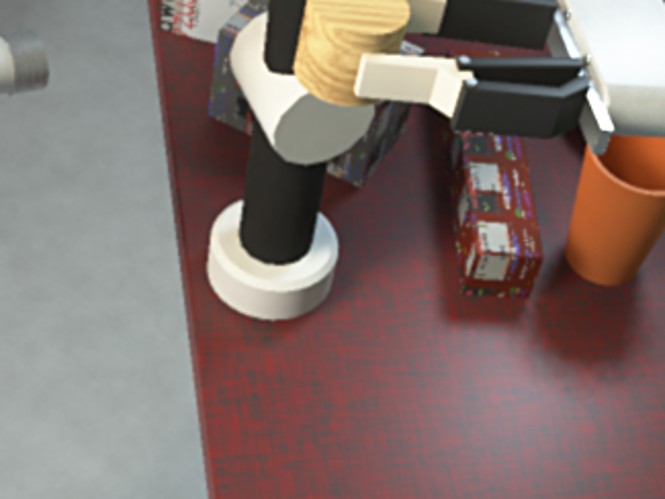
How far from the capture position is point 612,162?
962 millimetres

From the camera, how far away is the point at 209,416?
33.86 inches

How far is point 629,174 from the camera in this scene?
96.8 cm

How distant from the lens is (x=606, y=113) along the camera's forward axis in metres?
0.65

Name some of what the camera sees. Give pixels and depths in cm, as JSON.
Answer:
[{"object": "cylinder", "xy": [346, 33], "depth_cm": 63.4}, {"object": "box", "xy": [492, 207], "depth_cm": 94.7}, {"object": "cup", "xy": [627, 213], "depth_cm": 91.1}]

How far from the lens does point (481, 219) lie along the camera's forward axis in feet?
3.08

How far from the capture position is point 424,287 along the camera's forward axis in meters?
0.95

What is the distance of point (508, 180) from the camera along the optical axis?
965mm
